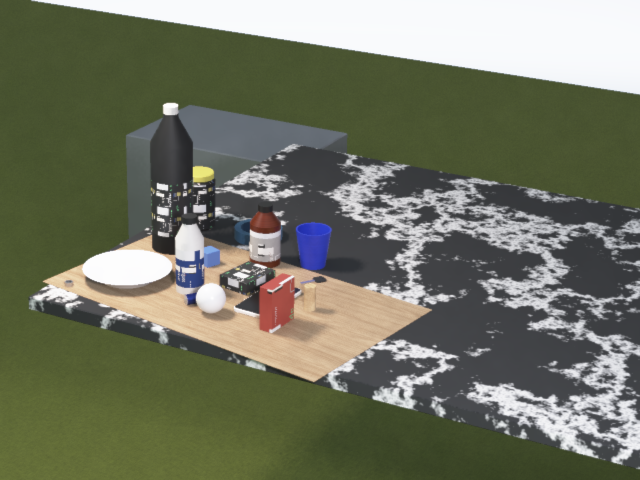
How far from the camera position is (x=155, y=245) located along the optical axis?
3.079 metres

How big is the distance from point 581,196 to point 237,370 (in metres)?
1.988

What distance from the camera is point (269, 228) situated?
117.43 inches

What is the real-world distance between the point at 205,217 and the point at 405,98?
386.4 cm

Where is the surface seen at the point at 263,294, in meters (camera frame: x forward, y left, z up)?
(2.716, 0.104, -0.101)

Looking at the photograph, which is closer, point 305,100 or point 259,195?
point 259,195

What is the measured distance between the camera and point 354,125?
653.9cm

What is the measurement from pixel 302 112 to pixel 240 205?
3391 mm

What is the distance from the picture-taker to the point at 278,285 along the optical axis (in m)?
2.722

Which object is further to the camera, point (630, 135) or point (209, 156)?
point (630, 135)

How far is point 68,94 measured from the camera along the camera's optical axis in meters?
6.876

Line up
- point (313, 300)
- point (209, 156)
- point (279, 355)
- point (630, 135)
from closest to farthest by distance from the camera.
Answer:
1. point (279, 355)
2. point (313, 300)
3. point (209, 156)
4. point (630, 135)

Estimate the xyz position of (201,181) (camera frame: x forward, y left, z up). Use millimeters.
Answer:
(3151, 253, 125)

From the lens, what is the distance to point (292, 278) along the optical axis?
2.757m

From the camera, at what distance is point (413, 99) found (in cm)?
692.8

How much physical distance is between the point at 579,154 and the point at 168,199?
3.523 meters

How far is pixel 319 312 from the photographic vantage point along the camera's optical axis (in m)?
2.825
